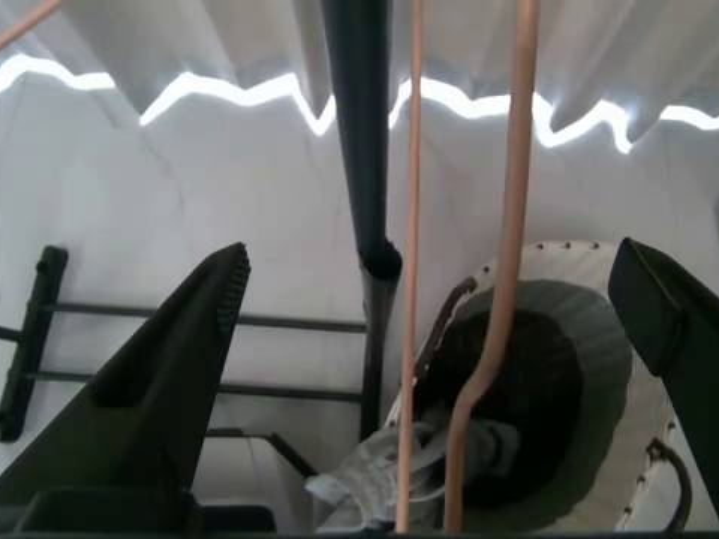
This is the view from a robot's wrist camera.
the spot at pixel 620,505 camera distance ... 0.545 m.
distance from camera to the spot at pixel 713,244 ... 1.077 m.
depth at the spot at pixel 310,75 ... 1.074 m.
